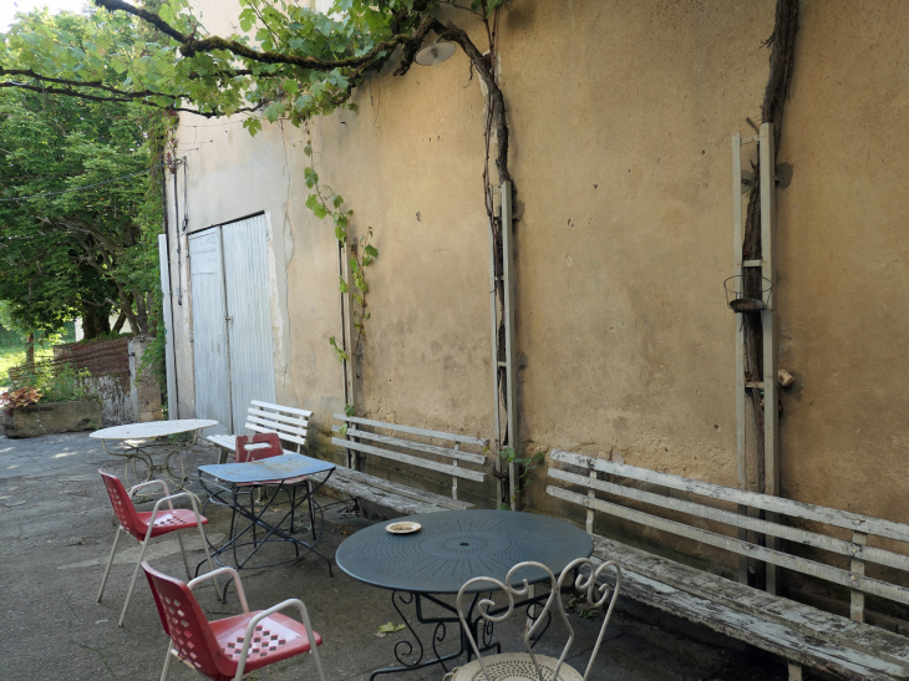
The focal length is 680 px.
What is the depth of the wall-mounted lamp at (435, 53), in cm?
447.3
